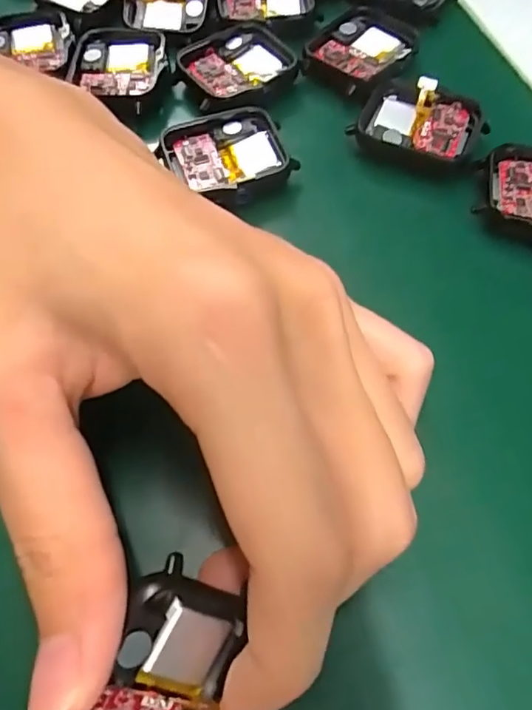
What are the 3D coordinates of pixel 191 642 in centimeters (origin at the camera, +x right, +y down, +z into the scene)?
(-1.6, 6.2, 11.9)

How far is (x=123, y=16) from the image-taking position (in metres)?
0.237

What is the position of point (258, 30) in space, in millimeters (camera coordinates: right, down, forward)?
(-3, -136, 230)

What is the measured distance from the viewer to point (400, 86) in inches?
8.46

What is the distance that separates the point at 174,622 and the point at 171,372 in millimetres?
56

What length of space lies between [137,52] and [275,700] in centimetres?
23.3

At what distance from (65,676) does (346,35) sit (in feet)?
0.804

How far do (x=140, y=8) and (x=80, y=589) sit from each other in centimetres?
24.2

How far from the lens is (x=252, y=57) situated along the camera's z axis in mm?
225

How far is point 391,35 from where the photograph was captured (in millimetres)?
229

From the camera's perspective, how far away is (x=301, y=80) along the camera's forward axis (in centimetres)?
22.5

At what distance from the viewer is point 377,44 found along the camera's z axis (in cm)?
23.0

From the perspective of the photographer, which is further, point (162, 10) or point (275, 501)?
point (162, 10)

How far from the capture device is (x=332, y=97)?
22.0 cm

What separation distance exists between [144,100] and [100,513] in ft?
0.551

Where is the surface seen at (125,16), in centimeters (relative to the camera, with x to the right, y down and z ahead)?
(-6.1, -14.6, 23.8)

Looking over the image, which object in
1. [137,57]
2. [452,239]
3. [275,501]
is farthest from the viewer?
[137,57]

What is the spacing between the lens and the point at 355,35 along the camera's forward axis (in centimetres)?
23.3

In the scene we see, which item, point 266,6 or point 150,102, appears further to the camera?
point 266,6

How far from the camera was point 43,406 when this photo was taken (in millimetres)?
111

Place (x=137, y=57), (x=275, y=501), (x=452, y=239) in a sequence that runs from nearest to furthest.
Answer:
(x=275, y=501), (x=452, y=239), (x=137, y=57)

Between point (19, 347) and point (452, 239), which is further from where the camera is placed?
point (452, 239)
